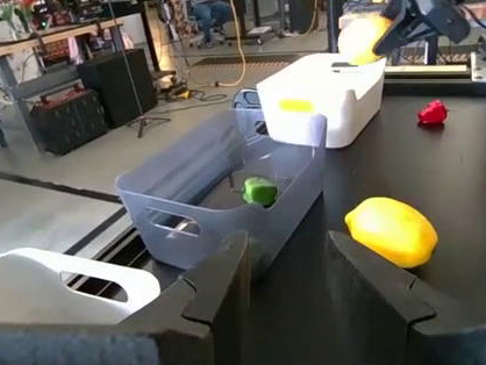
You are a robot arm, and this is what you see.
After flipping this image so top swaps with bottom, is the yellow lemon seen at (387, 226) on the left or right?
Right.
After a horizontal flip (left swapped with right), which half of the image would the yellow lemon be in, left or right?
Left.
